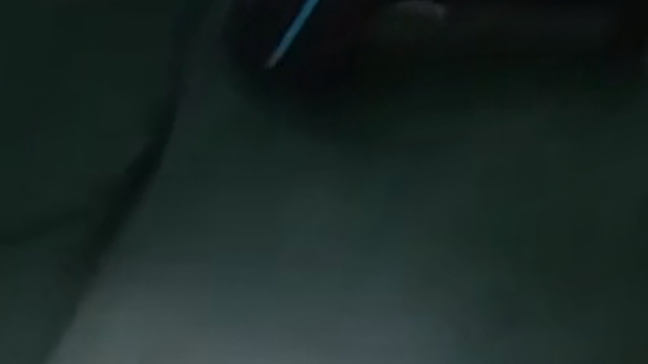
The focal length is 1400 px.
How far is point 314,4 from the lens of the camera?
0.507m

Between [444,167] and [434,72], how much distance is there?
0.036 m

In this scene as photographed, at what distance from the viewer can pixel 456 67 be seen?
0.537 metres

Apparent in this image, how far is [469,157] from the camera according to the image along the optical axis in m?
0.539

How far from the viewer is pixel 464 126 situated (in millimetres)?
537

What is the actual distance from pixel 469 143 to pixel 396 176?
0.106 ft

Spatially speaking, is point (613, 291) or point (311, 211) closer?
point (311, 211)

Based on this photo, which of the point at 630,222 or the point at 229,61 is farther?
the point at 630,222

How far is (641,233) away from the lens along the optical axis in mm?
576

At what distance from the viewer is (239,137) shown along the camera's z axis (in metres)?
0.512

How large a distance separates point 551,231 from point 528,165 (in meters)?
0.032

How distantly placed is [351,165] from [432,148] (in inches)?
1.31

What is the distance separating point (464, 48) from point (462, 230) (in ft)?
0.231

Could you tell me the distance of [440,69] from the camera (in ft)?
1.753

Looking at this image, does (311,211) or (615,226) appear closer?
(311,211)

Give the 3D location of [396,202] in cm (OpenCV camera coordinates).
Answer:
(2.8, 0.8, 53.4)

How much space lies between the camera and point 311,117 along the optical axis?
51.7 cm

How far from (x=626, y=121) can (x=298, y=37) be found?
0.141 m

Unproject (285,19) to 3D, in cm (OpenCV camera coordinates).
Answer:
(-1.4, -6.0, 51.4)

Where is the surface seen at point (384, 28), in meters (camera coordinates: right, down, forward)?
(0.023, -0.059, 0.532)

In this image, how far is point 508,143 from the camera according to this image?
1.783 ft
